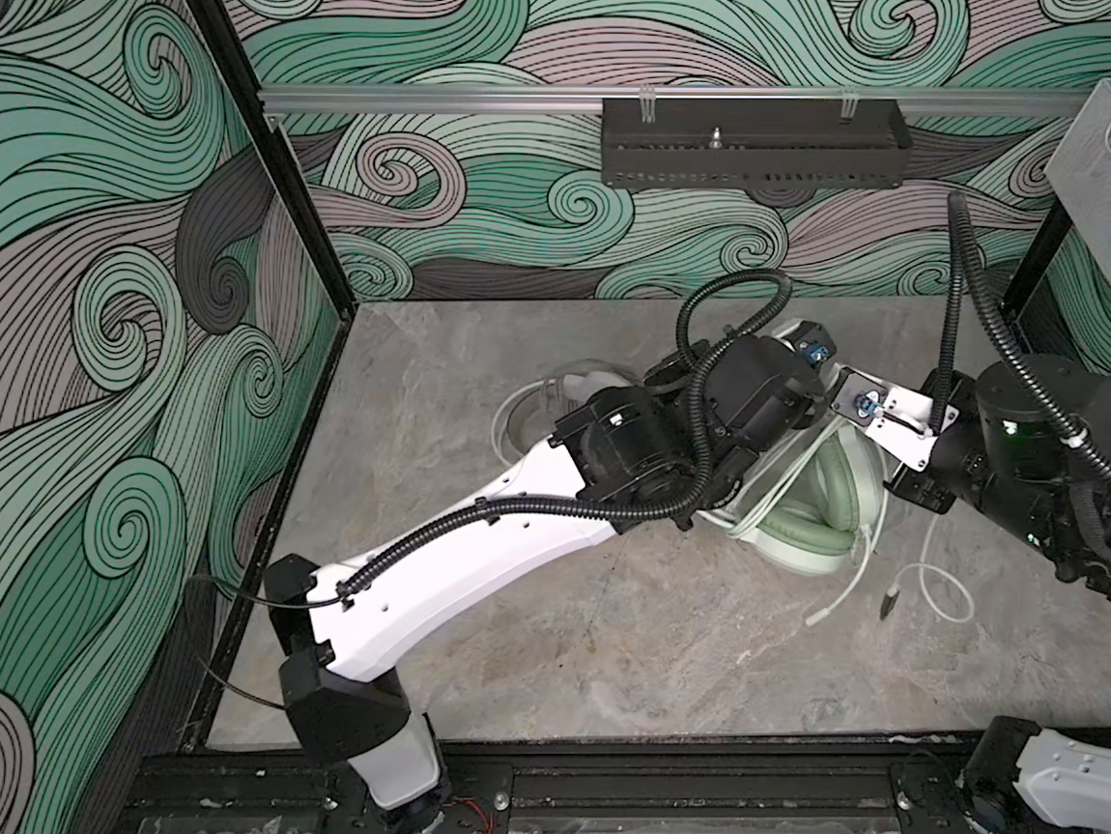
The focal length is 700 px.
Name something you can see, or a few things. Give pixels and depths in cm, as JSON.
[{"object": "black base mounting rail", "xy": [506, 797], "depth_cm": 74.5}]
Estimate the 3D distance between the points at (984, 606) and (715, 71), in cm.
79.7
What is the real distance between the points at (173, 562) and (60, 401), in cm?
25.6
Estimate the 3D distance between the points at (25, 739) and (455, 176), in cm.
83.2
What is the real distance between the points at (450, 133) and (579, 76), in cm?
21.7
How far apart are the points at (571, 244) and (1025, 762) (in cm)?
91.7
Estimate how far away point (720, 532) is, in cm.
66.1
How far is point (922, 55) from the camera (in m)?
0.960
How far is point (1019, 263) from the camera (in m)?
1.233
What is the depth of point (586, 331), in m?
1.226
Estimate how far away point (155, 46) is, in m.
0.810
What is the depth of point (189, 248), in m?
0.867
